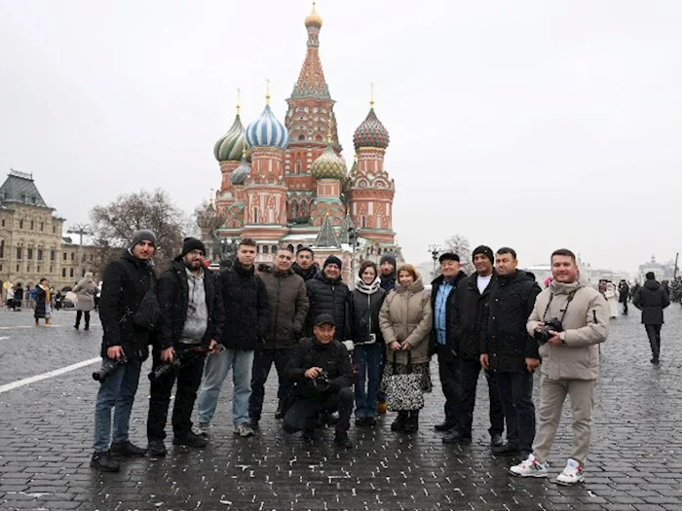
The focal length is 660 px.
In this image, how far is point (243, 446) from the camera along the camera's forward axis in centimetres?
610

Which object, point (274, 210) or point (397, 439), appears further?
point (274, 210)

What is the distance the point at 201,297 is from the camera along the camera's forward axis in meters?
6.17

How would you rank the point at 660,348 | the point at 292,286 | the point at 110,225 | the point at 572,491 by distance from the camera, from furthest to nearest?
the point at 110,225
the point at 660,348
the point at 292,286
the point at 572,491

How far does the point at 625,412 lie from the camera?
7835 millimetres

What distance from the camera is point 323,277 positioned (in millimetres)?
7361

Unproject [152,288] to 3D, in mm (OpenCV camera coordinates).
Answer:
(-1646, 289, 5766)

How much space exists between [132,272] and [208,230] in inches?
2614

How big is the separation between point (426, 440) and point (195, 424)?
2.40 m

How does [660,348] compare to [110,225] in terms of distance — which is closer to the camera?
[660,348]

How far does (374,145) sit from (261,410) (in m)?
56.5

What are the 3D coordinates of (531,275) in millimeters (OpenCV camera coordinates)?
(1804, 194, 6329)

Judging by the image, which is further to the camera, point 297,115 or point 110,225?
point 297,115

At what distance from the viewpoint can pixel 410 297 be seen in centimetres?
711

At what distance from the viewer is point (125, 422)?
5758mm

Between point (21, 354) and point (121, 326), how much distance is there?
792 centimetres

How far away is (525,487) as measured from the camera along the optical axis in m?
5.06

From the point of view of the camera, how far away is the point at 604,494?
192 inches

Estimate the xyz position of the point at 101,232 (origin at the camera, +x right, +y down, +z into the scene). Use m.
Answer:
(-19.04, -1.86, 52.49)

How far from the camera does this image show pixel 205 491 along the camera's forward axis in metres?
4.77

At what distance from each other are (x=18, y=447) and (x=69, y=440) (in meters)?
0.44

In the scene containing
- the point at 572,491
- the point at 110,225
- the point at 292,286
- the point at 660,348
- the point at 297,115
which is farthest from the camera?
the point at 297,115

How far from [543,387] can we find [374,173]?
57.7 metres
